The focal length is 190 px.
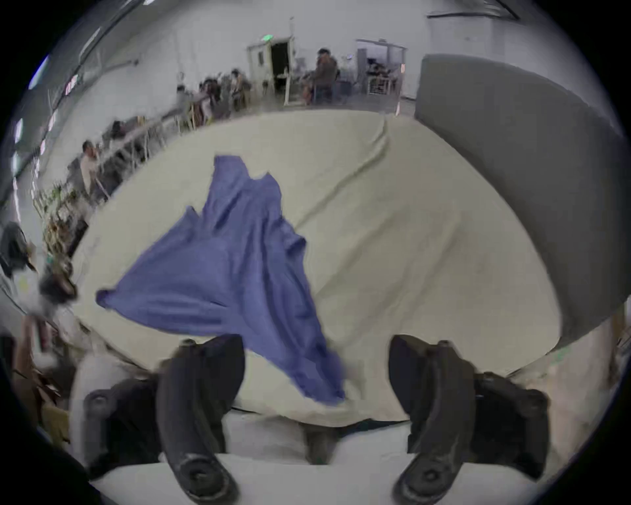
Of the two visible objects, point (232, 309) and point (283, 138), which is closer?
point (232, 309)

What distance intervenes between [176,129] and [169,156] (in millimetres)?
4496

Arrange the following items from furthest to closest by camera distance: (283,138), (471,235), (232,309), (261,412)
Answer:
(283,138), (471,235), (232,309), (261,412)

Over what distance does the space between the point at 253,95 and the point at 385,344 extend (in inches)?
249.44

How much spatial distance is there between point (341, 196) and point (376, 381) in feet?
1.235

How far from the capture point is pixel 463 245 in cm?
32.1

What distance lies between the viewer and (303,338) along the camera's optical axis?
0.246 metres

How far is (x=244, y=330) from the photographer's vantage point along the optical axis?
259 mm

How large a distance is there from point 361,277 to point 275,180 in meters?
0.352

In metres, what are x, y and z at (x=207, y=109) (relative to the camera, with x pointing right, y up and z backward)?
(-2.592, 3.435, -3.099)

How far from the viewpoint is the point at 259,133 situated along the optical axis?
764 mm

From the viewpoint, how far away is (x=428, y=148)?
62.8 centimetres

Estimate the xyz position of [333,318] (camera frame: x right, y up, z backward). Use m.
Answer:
(0.027, -0.096, -0.263)

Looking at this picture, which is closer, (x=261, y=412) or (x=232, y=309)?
(x=261, y=412)

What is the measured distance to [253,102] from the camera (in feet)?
13.764

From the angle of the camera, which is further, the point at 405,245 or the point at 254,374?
the point at 405,245

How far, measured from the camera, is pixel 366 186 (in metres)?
0.446

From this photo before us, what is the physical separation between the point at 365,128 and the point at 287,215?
68.6 cm

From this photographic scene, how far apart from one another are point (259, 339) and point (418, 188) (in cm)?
51.3

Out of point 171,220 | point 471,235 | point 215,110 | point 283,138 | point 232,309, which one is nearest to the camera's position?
point 232,309

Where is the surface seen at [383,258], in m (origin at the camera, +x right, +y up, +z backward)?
(0.121, -0.010, -0.319)

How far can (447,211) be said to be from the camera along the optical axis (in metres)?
0.385

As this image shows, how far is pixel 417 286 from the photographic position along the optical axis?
0.922 ft
